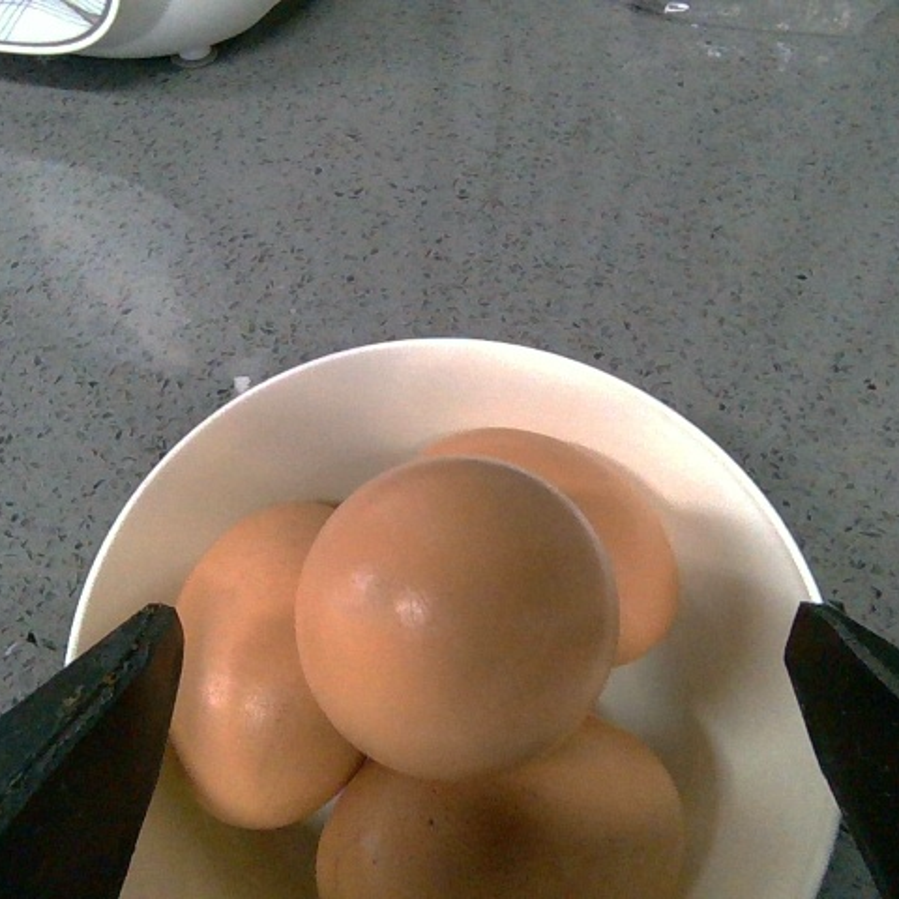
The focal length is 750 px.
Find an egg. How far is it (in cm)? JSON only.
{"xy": [265, 759], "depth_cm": 11.1}
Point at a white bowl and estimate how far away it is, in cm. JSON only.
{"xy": [710, 701], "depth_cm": 12.9}
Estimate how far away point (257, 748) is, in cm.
11.2
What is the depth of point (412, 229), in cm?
23.9
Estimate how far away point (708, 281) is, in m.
0.224
